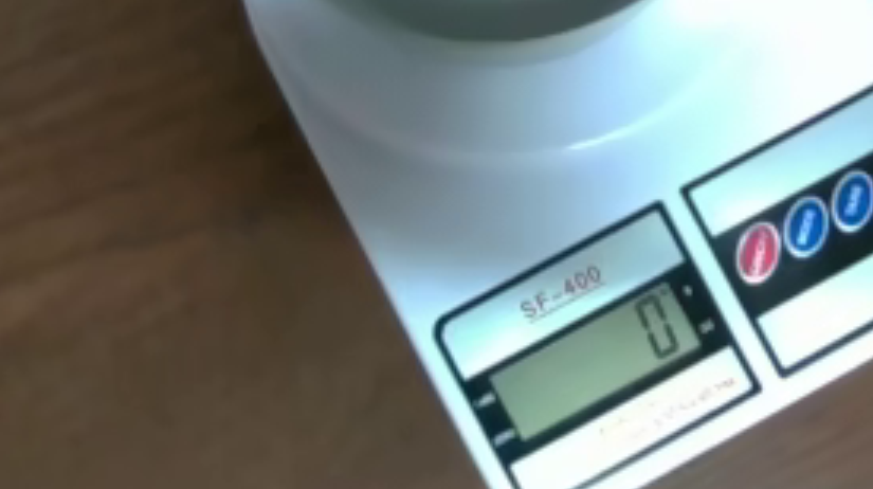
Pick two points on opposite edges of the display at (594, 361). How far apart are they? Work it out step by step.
True size: about 5.2 cm
Edge pixels: (505, 410), (683, 313)
Size in pixels = sqrt((683 - 505)^2 + (410 - 313)^2) = 203 px
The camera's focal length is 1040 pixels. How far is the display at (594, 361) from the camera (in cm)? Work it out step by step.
Distance from the camera = focal length * true size / size in pixels = 1040 * 5.2 / 203 = 26.6 cm
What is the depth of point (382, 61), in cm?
25.2
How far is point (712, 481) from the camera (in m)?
0.274
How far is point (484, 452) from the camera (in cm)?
26.0
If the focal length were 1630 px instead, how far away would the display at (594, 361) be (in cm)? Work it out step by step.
Distance from the camera = focal length * true size / size in pixels = 1630 * 5.2 / 203 = 41.8 cm
